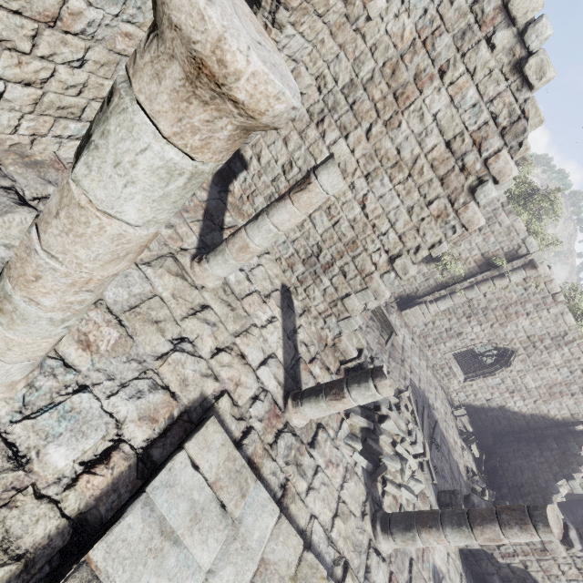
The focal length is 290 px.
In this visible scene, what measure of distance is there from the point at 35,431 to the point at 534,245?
17981 mm

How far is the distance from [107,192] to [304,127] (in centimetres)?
672

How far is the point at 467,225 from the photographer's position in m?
6.23

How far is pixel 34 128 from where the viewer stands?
416 centimetres

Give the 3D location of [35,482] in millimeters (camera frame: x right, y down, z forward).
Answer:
(-2534, 1892, 2891)

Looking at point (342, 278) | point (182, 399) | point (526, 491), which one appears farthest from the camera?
point (526, 491)

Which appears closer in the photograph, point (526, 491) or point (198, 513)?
point (198, 513)

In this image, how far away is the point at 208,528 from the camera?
3594 millimetres

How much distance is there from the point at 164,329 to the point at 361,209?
5.08m

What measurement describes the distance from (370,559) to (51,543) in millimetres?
5847

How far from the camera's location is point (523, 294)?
1460 cm

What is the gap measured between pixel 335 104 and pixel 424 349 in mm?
14994

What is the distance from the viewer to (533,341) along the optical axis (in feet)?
49.5

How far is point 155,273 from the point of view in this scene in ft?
16.7

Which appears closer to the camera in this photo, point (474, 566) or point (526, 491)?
point (474, 566)

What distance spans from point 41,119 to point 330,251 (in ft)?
19.5

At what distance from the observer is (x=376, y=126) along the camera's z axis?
6375 mm

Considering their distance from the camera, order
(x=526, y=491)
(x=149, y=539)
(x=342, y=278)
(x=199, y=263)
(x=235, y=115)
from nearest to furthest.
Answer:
(x=235, y=115) < (x=149, y=539) < (x=199, y=263) < (x=342, y=278) < (x=526, y=491)

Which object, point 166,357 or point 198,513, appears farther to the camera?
point 166,357

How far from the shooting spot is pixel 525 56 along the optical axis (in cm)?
516

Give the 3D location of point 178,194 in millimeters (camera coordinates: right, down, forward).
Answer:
(-532, -459, 1378)

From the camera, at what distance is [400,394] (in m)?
9.34

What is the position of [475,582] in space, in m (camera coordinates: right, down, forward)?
(5.76, 9.09, 9.10)
